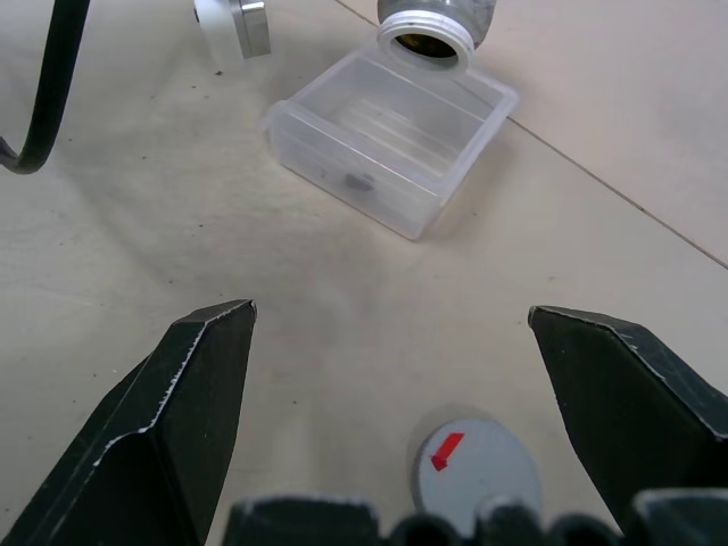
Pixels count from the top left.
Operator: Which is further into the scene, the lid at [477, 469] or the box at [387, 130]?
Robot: The box
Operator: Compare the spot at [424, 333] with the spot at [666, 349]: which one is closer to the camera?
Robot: The spot at [666, 349]
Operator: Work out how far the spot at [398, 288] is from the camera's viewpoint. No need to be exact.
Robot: 220 millimeters
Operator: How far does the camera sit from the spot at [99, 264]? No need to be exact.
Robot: 196 millimeters
